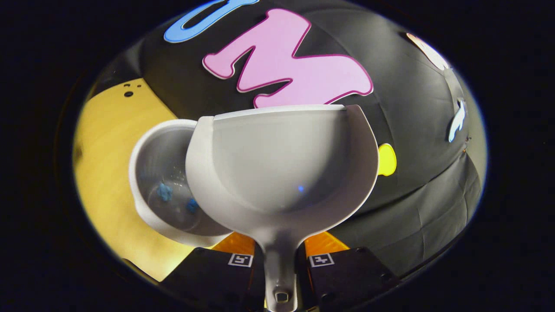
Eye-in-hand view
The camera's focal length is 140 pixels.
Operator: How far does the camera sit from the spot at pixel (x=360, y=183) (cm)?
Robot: 12 cm
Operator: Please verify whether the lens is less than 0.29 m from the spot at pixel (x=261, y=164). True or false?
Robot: true
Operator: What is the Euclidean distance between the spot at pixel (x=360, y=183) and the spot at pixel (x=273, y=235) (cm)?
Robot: 10 cm
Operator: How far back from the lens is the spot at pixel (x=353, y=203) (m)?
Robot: 0.11 m
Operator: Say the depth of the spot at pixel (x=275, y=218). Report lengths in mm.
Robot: 129 mm
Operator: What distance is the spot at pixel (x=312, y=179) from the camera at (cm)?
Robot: 15 cm
